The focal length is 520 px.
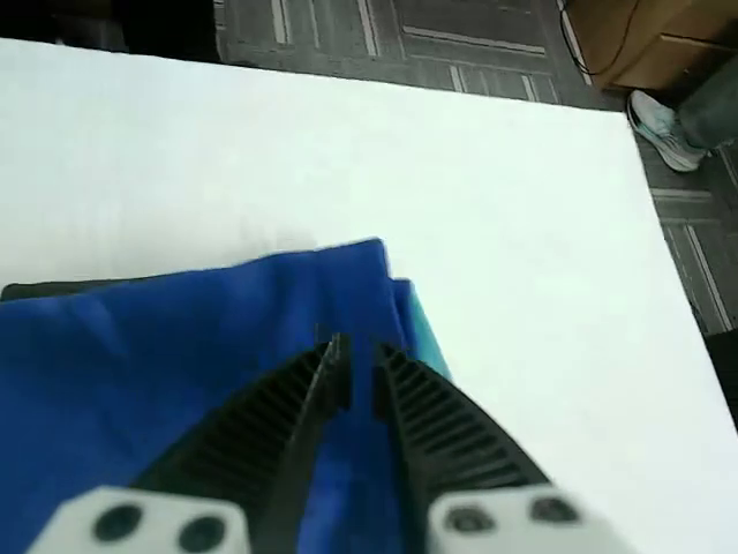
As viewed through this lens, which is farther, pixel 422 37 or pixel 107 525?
pixel 422 37

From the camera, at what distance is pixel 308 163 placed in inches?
11.93

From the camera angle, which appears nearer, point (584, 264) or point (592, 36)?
point (584, 264)

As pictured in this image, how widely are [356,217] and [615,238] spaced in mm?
179

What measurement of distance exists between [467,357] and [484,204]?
10.0cm

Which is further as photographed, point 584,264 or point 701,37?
point 701,37

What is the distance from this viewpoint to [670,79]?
55.30 inches

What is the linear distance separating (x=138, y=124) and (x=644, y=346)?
0.325 meters

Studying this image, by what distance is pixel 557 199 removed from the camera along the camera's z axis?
1.138 feet

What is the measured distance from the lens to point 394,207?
12.19 inches

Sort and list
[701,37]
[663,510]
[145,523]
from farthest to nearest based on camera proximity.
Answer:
[701,37] > [663,510] > [145,523]

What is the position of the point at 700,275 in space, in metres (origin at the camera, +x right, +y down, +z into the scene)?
(0.807, -0.005, 1.319)

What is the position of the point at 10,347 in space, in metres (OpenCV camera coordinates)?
(-0.136, 0.026, 0.191)

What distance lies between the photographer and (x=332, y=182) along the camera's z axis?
30.3cm

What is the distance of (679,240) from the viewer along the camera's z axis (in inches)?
52.81

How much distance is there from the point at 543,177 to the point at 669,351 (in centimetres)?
13.7

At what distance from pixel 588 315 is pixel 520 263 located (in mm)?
53

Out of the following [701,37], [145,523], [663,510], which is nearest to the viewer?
[145,523]

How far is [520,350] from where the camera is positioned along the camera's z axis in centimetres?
30.2

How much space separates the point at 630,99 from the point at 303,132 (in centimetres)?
141.1

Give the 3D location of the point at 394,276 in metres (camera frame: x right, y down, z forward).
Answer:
(0.008, -0.001, 0.294)

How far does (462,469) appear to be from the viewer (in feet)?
0.286

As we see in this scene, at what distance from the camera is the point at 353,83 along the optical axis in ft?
1.084
